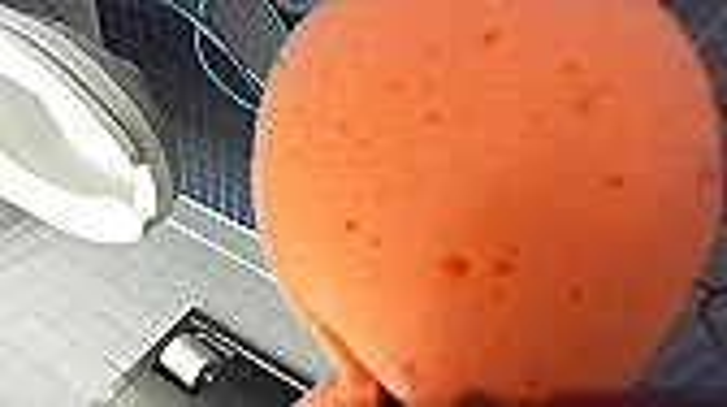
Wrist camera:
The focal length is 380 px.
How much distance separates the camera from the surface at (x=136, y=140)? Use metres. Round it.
0.55m
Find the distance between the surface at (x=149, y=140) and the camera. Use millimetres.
559mm
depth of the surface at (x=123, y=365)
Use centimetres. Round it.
89cm
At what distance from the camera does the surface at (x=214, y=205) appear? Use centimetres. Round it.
124cm
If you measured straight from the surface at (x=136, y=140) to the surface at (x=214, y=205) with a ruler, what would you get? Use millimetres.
710mm
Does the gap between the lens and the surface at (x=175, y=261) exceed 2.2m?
No
